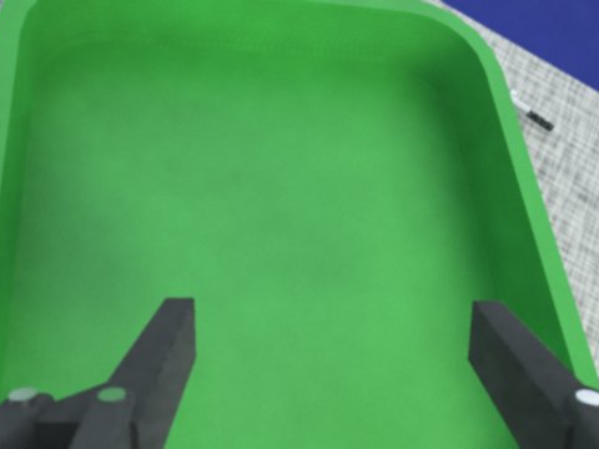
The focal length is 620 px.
**Question:** The tray seen at 255,211 and the bolt seen at 530,114: which is further from the camera?
**Answer:** the bolt

**Question:** Quick one: depth of the surface at 382,67 (inches)?
**Answer:** 10.1 in

**Question:** How far away does the surface at 41,328 sit from the point where this was shot (inches)?
**Answer:** 7.0 in

